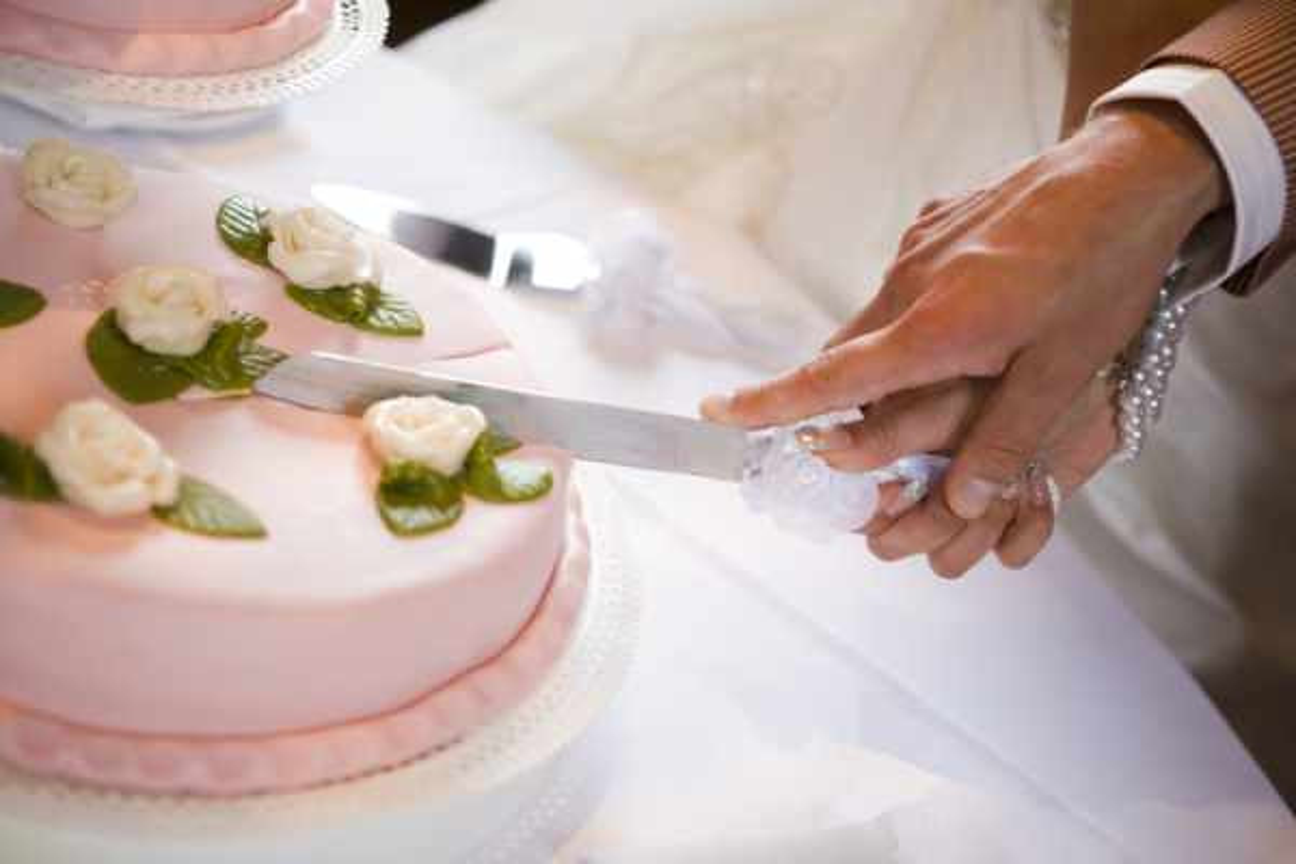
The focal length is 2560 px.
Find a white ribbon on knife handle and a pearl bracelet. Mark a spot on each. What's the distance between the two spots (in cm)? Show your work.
White ribbon on knife handle: pixel (824, 484), depth: about 90.3 cm
Pearl bracelet: pixel (1150, 368), depth: about 97.1 cm
Offset across the image: about 13.6 cm
Depth offset = 97.1 - 90.3 = 6.8 cm
Total distance = sqrt(offset across the image^2 + depth offset^2) = sqrt(13.6^2 + 6.8^2) = 15.2 cm
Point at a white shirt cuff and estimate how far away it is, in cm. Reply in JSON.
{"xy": [1232, 152], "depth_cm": 92.7}
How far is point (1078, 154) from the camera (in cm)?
93.1
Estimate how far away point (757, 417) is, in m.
0.897
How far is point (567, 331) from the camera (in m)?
1.087
